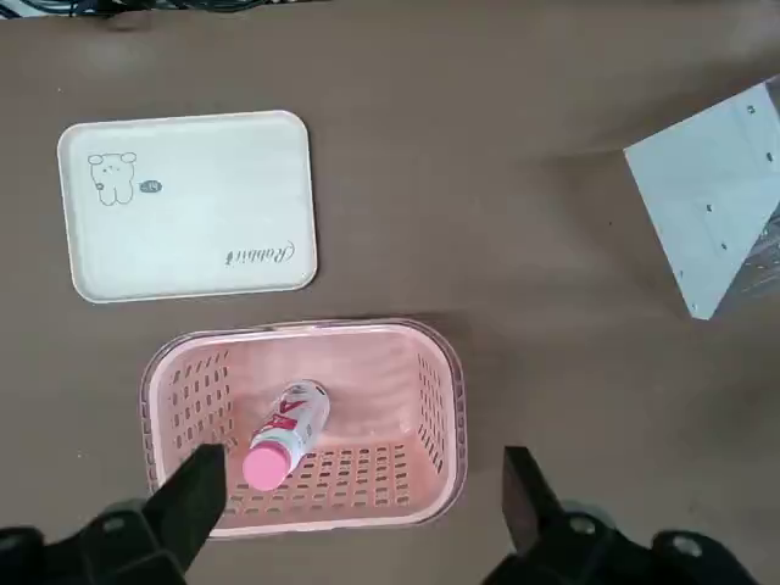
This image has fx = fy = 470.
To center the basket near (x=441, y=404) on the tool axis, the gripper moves 5 cm right and 9 cm down.
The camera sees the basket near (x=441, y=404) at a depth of 46 cm.
